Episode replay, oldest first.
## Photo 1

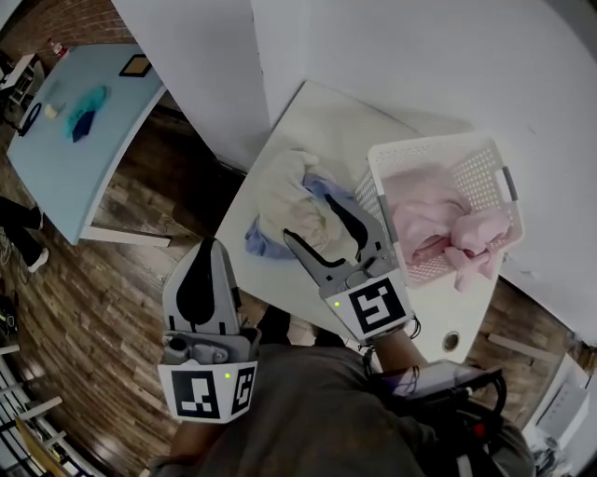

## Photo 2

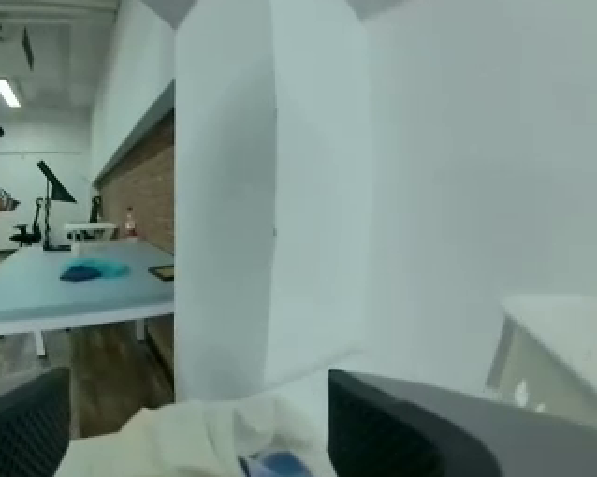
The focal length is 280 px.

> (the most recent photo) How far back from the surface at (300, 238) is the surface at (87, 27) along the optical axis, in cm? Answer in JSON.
{"estimate_cm": 161.9}
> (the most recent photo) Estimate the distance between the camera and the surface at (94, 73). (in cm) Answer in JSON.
{"estimate_cm": 291.5}
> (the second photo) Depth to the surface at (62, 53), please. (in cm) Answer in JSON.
{"estimate_cm": 234.9}
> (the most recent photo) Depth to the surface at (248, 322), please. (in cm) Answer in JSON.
{"estimate_cm": 39.6}
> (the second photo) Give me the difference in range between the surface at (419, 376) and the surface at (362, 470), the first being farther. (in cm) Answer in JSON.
{"estimate_cm": 34.0}
